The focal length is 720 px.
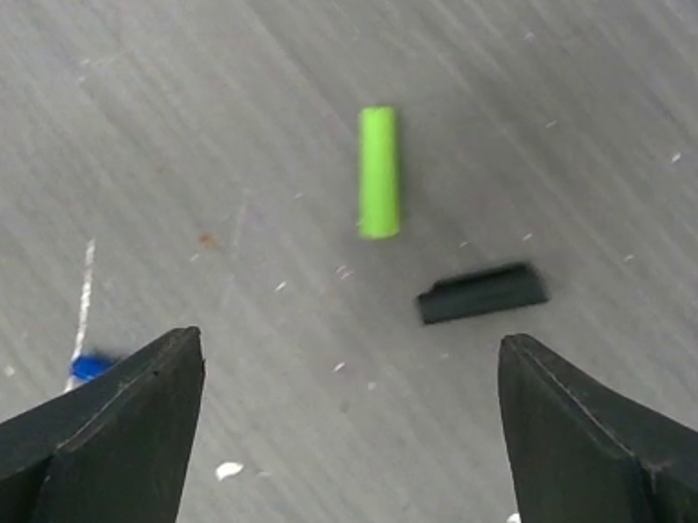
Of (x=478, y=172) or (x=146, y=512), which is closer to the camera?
(x=146, y=512)

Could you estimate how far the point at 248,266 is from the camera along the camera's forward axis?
0.833 feet

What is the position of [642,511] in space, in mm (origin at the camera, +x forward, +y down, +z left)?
(74, 26, -31)

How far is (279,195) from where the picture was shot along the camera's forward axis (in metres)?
0.250

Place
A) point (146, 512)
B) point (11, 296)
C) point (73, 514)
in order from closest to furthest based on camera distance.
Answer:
point (73, 514), point (146, 512), point (11, 296)

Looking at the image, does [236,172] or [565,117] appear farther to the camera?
[236,172]

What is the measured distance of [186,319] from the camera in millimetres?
260

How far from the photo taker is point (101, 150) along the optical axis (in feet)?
0.852

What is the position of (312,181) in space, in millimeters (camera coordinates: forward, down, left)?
(247, -28, 12)

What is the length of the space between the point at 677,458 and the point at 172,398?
0.082 m

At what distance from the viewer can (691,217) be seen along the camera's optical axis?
227 millimetres

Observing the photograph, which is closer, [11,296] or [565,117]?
[565,117]

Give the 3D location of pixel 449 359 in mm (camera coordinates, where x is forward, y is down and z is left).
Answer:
(244, 34, -34)

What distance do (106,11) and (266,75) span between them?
6.4 cm

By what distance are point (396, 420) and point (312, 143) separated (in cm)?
10.0

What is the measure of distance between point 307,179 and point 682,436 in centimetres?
17.6

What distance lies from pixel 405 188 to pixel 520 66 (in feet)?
0.179

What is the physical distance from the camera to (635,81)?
0.227m

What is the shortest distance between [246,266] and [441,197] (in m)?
0.072

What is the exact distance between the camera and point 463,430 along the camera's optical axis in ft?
0.805

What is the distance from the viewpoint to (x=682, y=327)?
0.756 ft

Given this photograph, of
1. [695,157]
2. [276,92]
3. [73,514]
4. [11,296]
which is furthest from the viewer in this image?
[11,296]

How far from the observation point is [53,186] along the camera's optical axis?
0.264 m
